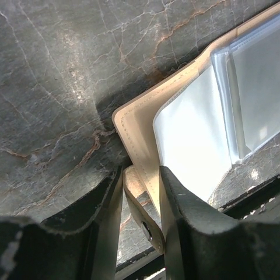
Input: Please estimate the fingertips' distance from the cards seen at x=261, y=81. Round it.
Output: roughly 4 inches
